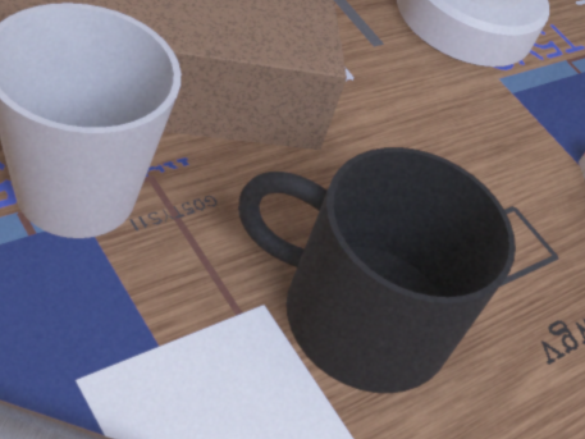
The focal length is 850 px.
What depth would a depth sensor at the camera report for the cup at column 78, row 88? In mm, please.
Around 419 mm.

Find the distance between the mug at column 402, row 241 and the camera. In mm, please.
Around 438 mm.

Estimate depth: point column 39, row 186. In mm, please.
Around 381 mm.

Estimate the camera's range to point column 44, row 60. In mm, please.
Around 401 mm.

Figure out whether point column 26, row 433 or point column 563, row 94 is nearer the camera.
Point column 26, row 433.

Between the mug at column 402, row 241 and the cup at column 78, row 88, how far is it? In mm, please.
Around 176 mm.

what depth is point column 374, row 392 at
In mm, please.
Around 395 mm.

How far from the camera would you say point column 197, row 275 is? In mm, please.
Around 416 mm.

